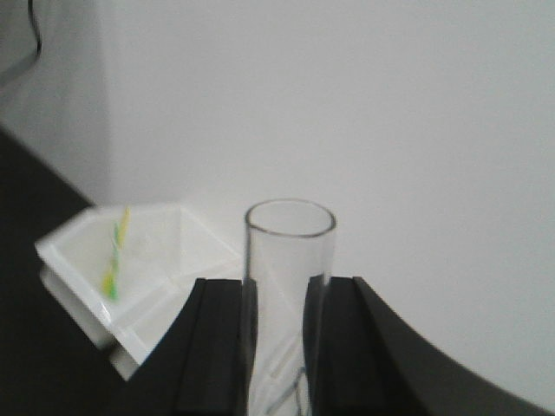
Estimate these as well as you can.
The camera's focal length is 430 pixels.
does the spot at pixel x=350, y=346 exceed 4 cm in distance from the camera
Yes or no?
yes

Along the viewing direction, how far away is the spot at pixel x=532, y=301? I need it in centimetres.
The camera is 51.7 cm from the spot at pixel x=532, y=301.

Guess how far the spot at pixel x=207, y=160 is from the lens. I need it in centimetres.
Roughly 69.7 cm.

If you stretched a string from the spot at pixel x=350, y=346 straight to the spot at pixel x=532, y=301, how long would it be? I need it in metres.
Roughly 0.526 m in a straight line.

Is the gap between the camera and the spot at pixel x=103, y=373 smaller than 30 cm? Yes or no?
no

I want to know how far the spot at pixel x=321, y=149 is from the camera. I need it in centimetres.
Looks like 61.6 cm.

